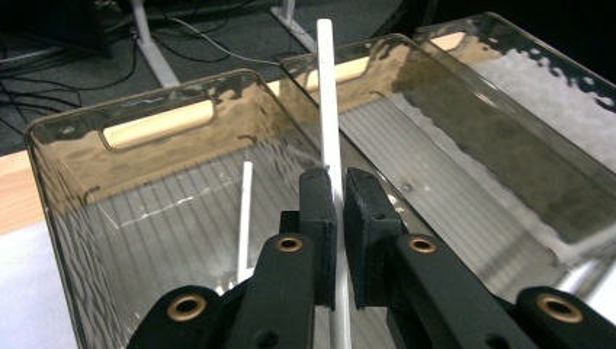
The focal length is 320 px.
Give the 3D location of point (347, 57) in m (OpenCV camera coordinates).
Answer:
(0.040, -0.117, 0.314)

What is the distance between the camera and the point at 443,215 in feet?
0.952

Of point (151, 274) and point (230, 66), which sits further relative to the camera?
point (230, 66)

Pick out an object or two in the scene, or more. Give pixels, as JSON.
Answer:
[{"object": "bin", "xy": [66, 189]}]

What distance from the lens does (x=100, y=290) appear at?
0.609 feet

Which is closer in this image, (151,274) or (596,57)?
(151,274)

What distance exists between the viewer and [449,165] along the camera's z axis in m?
0.331

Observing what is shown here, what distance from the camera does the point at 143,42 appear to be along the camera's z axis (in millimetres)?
1350

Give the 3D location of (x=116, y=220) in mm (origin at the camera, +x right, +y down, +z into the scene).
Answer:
(-144, 34, 236)

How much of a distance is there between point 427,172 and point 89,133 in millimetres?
292

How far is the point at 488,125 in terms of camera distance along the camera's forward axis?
0.293 metres

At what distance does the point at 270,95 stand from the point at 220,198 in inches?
3.70

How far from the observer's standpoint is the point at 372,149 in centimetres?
32.7

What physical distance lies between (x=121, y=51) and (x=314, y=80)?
1.397m

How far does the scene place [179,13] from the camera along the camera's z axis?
157.5 centimetres

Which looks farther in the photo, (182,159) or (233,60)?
(233,60)

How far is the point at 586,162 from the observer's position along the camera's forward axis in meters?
0.256

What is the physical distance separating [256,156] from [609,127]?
0.398 meters
